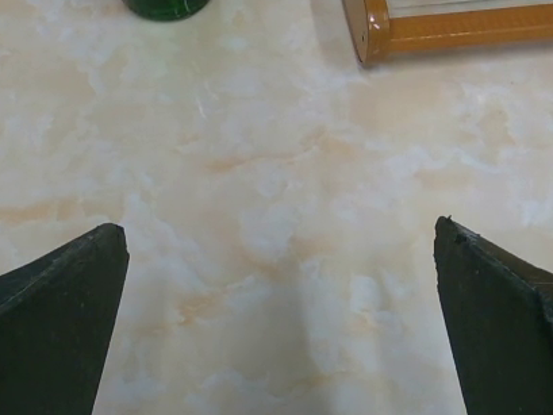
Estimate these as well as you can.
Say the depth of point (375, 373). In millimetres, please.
215mm from the camera.
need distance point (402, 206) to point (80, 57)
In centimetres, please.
I get 20.1cm.
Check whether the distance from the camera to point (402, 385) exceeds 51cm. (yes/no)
no
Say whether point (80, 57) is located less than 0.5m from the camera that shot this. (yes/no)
yes
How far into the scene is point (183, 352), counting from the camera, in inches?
Maybe 8.7in.
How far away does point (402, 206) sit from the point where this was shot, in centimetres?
Point (402, 206) sits about 24.9cm away.
